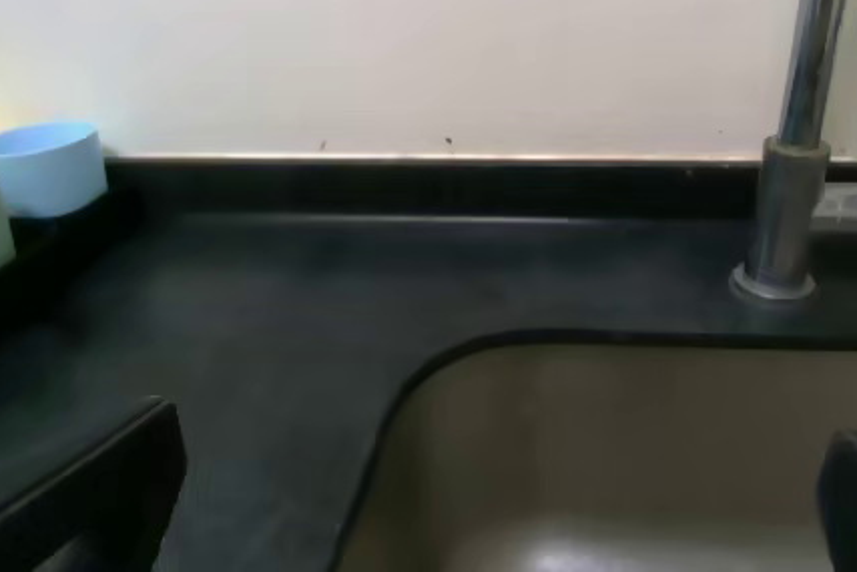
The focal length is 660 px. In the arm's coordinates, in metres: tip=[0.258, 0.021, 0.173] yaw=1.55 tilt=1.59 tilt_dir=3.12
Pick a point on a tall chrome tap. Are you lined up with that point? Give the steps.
Tall chrome tap: pixel (805, 91)
Where the gripper would land if it went straight down: below the image
Error right in the image ≈ 0.158 m
Error up in the image ≈ 0.281 m
Image right, in the arm's axes = (cos(yaw), sin(yaw)) = (cos(1.55), sin(1.55)) = (0.021, 1.000)
Image up, in the arm's axes = (-sin(yaw), cos(yaw)) = (-1.000, 0.021)
Move = error right · image right + error up · image up = 0.158 · (0.021, 1.000) + 0.281 · (-1.000, 0.021) = (-0.278, 0.164) m
Target = tip + move = (0.258, 0.021) + (-0.278, 0.164) = (-0.020, 0.185) m
Distance to move = √((-0.278)² + 0.164²) = 0.323 m
Lined up (within 0.02 m)? 0.323 ≥ 0.02, so no
